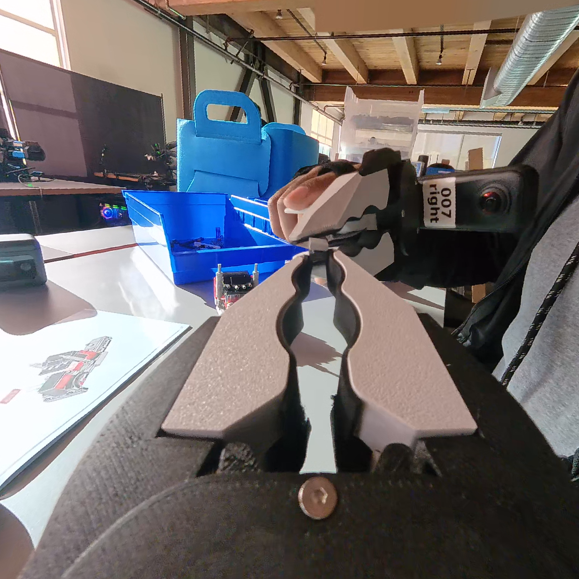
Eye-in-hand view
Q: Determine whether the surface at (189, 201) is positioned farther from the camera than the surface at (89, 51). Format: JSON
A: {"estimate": false}
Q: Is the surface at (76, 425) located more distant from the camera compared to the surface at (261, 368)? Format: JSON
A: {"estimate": true}
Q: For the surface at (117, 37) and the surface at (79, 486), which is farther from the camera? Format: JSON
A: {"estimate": "surface at (117, 37)"}
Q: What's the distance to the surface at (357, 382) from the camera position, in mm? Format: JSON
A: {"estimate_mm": 73}
